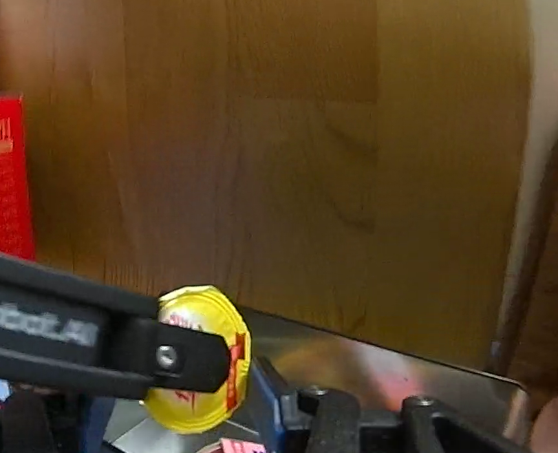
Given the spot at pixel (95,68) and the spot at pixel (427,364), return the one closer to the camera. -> spot at pixel (427,364)
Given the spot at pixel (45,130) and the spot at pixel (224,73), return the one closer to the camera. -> spot at pixel (224,73)
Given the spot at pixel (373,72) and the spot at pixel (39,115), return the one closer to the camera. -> spot at pixel (373,72)
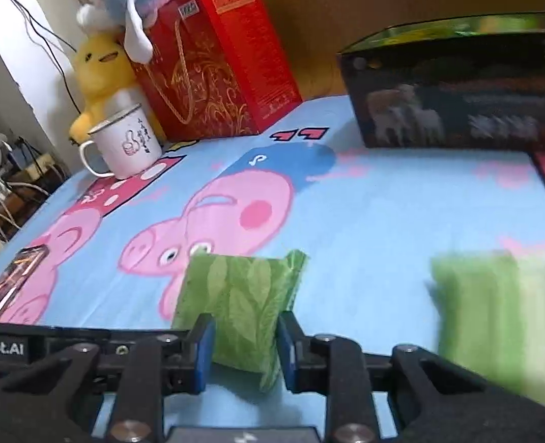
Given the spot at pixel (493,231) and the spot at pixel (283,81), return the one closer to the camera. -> spot at pixel (493,231)
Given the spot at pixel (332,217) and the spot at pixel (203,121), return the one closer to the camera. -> spot at pixel (332,217)
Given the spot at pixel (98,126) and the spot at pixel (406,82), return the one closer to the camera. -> spot at pixel (406,82)
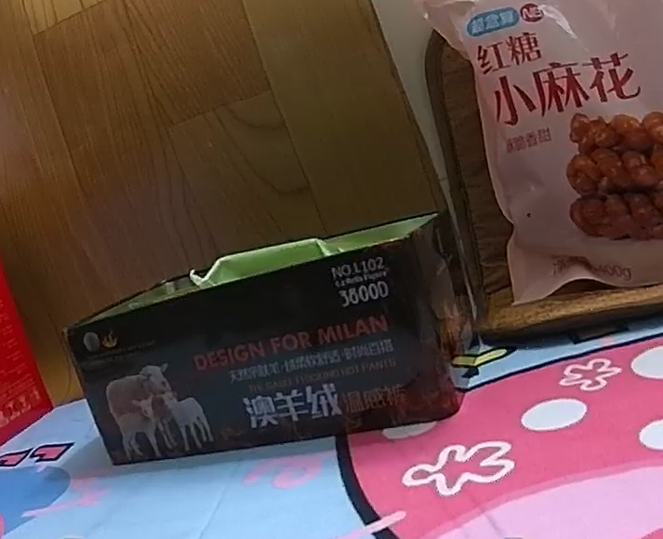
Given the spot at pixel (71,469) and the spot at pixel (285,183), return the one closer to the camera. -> spot at pixel (71,469)
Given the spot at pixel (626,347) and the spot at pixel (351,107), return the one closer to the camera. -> spot at pixel (626,347)
